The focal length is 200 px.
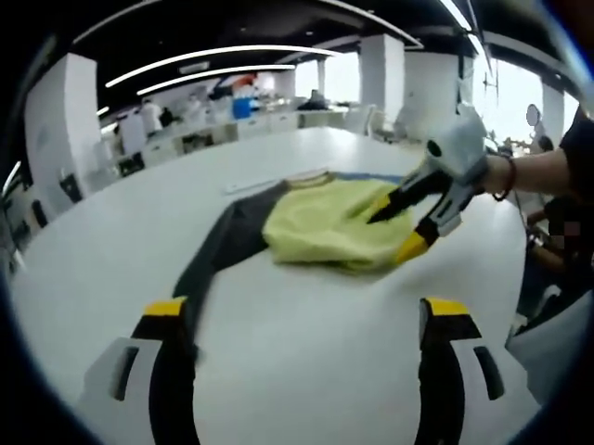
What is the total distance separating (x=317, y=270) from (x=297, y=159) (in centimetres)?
44.4

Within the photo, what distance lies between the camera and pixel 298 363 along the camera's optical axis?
0.15 metres

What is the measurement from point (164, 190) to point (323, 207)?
475 millimetres

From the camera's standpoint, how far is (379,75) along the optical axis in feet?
10.57

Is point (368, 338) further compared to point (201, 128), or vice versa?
point (201, 128)

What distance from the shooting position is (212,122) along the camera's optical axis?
1931 millimetres

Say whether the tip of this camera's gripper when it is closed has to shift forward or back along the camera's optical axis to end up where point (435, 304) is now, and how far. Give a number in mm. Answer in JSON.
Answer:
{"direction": "back", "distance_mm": 38}

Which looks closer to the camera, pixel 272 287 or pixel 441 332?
pixel 441 332

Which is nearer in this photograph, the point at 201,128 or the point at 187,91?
the point at 201,128

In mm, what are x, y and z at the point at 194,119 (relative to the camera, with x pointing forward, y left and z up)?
(1720, 1204, 1088)

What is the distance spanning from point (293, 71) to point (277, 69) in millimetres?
587

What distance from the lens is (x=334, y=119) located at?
8.831 feet

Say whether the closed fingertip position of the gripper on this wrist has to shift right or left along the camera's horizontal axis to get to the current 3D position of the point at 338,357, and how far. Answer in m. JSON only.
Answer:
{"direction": "right", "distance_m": 0.036}

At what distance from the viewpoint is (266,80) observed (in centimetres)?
510.2

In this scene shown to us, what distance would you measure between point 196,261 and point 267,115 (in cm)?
227.7

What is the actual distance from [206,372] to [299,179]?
43.6cm

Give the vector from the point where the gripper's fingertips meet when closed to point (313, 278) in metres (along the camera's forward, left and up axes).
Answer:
(0.116, -0.014, -0.025)

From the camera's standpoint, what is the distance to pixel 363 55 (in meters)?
3.25

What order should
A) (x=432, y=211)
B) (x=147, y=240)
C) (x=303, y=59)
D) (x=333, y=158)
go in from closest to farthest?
(x=432, y=211), (x=147, y=240), (x=333, y=158), (x=303, y=59)

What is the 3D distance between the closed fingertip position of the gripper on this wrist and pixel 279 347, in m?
0.09

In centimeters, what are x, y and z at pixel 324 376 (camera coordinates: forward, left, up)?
(13.9, -1.9, -14.8)

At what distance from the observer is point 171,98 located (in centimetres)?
426.9

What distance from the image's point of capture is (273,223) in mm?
327

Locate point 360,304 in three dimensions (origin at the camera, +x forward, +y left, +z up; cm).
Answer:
(20.4, -6.4, -9.9)

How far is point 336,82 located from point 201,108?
4.48 metres

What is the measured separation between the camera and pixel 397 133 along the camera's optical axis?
3.04 metres

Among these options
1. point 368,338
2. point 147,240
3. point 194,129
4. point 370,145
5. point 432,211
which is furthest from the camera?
point 194,129
